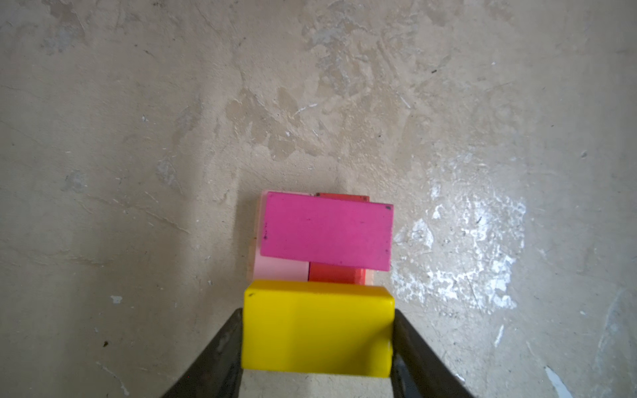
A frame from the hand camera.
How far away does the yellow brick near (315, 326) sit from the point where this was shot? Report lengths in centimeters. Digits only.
8.3
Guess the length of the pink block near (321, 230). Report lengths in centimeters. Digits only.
5.9
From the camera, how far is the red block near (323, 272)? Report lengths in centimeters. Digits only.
11.4
